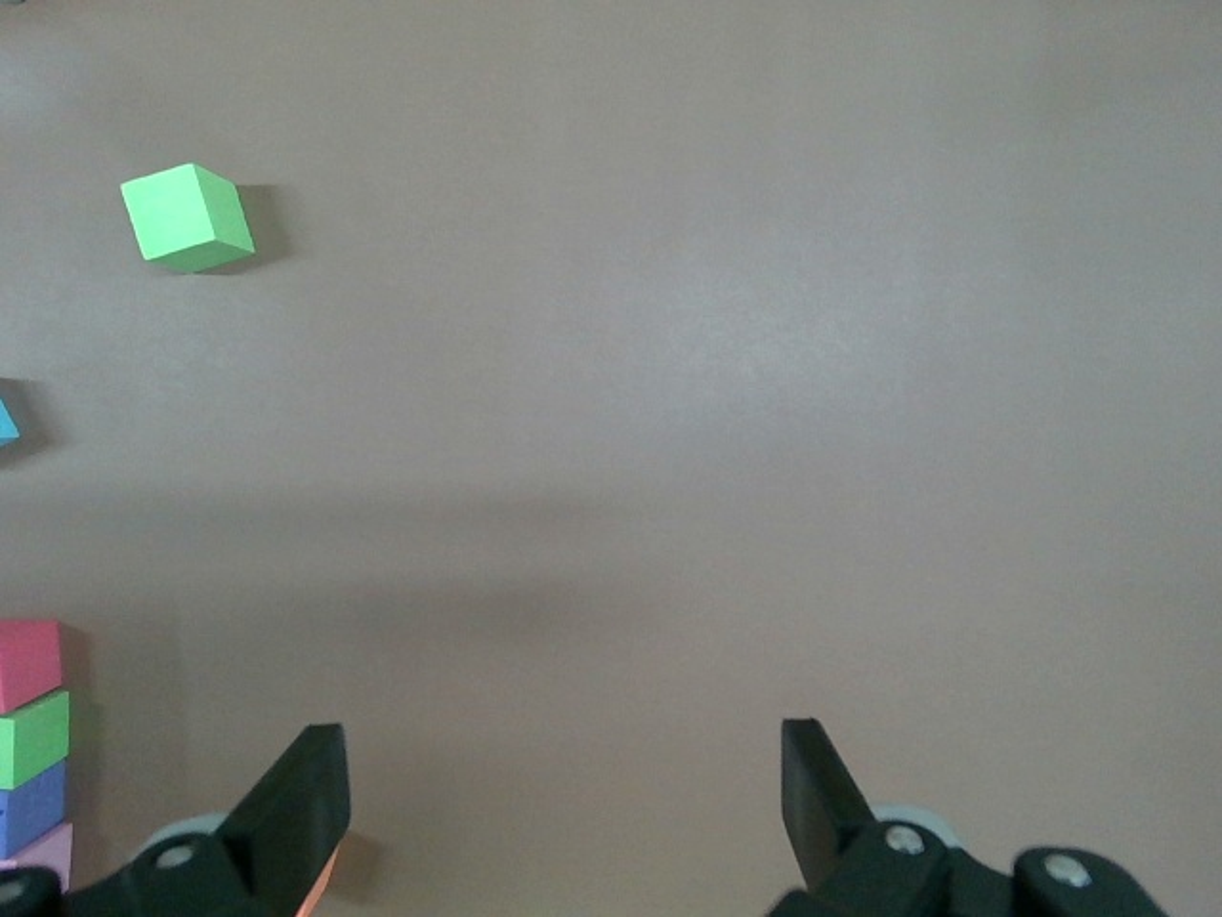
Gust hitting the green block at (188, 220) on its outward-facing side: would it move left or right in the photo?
right
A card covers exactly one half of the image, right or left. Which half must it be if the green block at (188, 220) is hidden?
left
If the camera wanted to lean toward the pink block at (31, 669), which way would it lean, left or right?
left
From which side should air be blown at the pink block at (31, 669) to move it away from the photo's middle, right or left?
right
